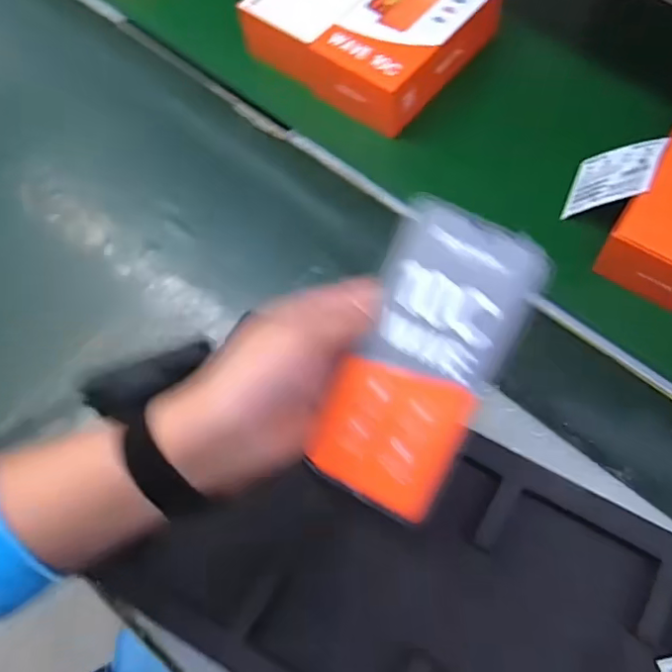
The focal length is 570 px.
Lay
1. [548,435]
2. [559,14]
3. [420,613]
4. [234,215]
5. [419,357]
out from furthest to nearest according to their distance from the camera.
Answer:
[559,14], [234,215], [548,435], [420,613], [419,357]

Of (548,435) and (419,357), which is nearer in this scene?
(419,357)

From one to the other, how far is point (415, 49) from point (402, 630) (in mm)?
496

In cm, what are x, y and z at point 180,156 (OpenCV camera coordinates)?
(-14.6, -17.0, 58.2)

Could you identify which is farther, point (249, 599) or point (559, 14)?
point (559, 14)

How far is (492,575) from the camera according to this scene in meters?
0.376

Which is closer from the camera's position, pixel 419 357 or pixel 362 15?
pixel 419 357

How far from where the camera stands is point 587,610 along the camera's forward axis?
1.150 ft

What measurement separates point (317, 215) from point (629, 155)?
0.287 meters

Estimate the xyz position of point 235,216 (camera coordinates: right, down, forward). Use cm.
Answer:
(-9.0, -10.9, 54.9)

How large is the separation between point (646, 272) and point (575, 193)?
11.4cm

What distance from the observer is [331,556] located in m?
0.406

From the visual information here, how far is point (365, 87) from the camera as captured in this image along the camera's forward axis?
0.536m

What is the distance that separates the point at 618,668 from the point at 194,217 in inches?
19.62

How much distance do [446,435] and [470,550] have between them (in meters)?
0.121

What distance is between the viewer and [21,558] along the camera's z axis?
0.296 meters

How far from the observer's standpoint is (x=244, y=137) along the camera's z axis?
58.5 cm

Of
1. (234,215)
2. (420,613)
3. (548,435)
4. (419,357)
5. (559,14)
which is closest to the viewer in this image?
(419,357)

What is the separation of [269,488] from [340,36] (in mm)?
422

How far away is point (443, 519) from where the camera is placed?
397mm

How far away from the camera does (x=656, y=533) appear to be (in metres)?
0.344

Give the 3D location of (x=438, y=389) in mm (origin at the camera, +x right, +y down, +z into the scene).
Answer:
(59, 31, 317)

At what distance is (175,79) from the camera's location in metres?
0.627
